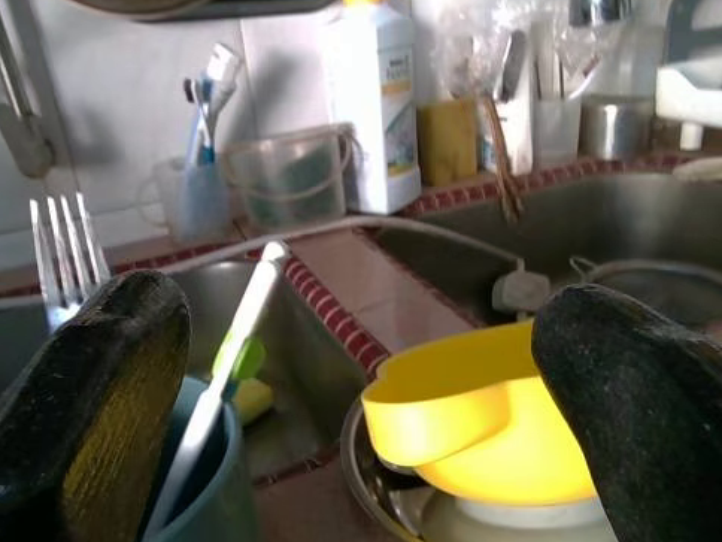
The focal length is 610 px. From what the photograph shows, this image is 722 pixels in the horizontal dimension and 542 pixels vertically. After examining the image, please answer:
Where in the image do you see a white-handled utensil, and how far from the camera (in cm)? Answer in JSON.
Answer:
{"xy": [218, 377], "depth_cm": 19.0}

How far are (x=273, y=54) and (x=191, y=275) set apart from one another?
249 millimetres

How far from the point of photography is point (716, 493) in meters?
0.07

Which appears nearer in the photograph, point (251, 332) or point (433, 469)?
point (251, 332)

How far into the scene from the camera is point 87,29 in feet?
1.78

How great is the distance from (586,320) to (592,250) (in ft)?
2.35

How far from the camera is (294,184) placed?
0.56m

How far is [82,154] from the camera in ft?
1.90

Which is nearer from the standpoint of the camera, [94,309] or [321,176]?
[94,309]

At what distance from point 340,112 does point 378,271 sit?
19.3cm

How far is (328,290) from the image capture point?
0.48 metres

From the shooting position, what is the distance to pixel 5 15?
50.9 cm

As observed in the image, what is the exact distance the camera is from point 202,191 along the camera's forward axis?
1.889 feet

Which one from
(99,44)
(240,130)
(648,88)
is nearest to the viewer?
(99,44)

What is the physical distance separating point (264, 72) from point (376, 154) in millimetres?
152

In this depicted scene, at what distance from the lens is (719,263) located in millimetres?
687

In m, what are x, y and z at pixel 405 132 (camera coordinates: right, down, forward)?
(0.044, -0.142, 0.613)

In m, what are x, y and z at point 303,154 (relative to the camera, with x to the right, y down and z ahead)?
(-0.054, -0.109, 0.554)
